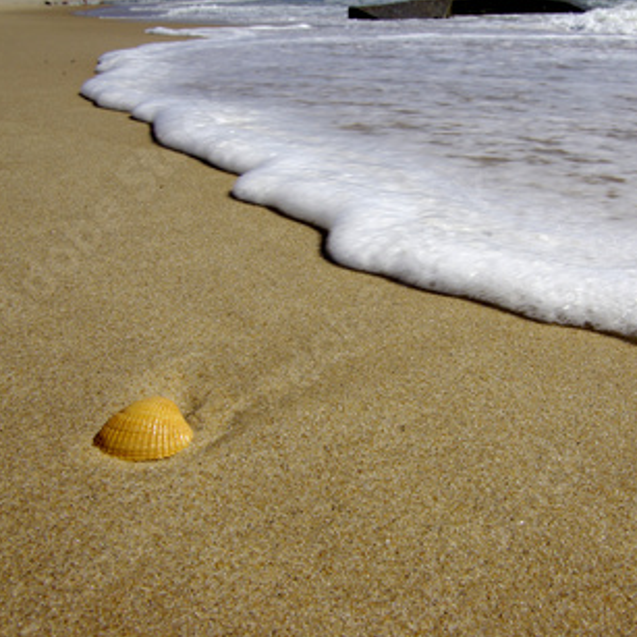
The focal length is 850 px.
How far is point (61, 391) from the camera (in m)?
0.343
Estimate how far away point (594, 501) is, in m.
0.319
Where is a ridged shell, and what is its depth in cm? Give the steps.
Pixel: (146, 430)
Opposite edges: (94, 440), (189, 426)
Apparent size = sqrt((189 - 94)^2 + (440 - 426)^2) = 96 px
Actual size ≈ 3.7 cm
Distance from the camera = focal length * actual size / apparent size = 850 * 3.7 / 96 = 32.8 cm
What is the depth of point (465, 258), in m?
0.395
